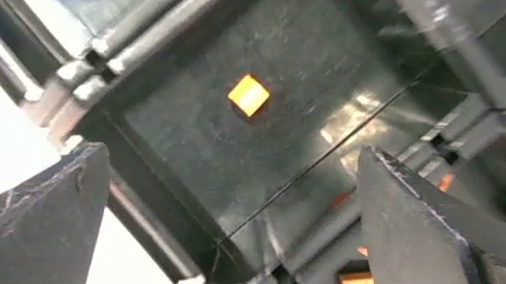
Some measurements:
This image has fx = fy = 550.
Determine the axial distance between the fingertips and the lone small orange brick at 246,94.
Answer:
Approx. 10.9 centimetres.
